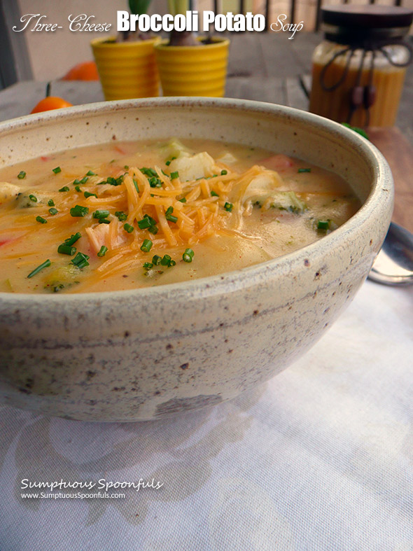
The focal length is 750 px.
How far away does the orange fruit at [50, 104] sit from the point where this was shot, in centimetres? It's 81.5 centimetres away.
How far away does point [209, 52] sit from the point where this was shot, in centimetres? It's 91.7 centimetres away.
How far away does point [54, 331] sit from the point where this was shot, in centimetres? It's 45.3 centimetres away.
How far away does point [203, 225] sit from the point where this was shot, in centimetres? It's 56.3 centimetres away.
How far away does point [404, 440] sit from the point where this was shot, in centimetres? It's 52.7 centimetres away.
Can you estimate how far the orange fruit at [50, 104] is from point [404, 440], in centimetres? The distance is about 51.7 centimetres.
